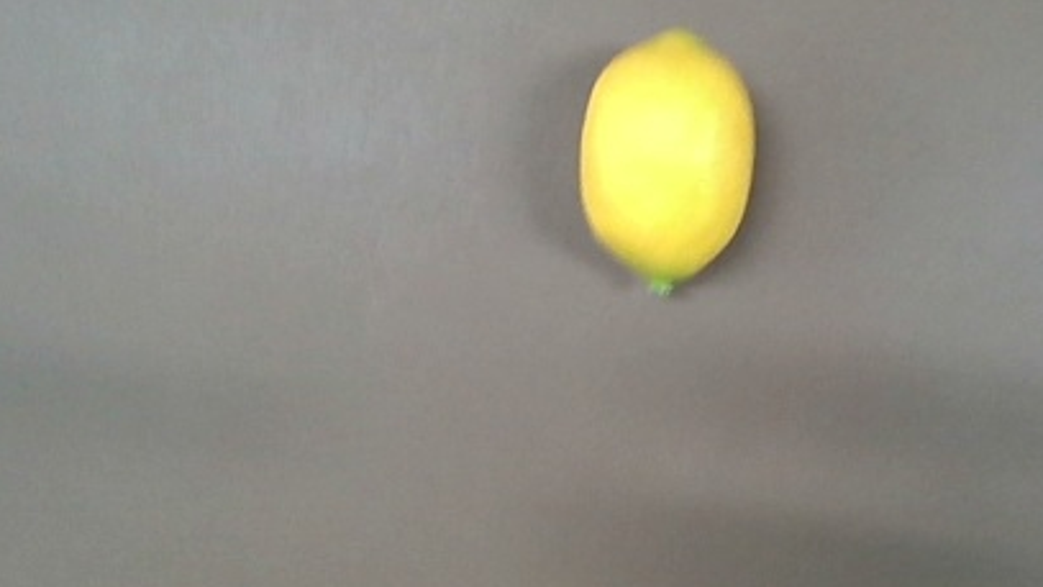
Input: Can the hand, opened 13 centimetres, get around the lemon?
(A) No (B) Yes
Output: B
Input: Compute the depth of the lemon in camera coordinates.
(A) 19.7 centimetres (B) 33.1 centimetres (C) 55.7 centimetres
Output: B
